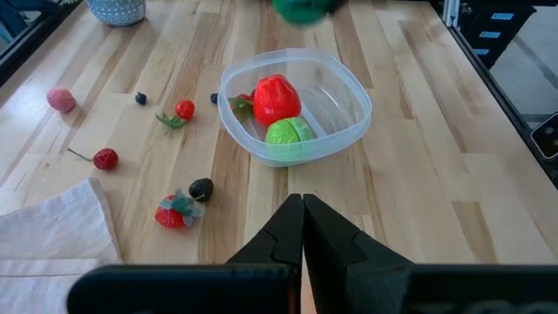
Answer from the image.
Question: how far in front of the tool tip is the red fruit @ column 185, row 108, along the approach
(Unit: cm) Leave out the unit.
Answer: 26.7

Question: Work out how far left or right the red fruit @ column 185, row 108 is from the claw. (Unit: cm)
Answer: 13.5 left

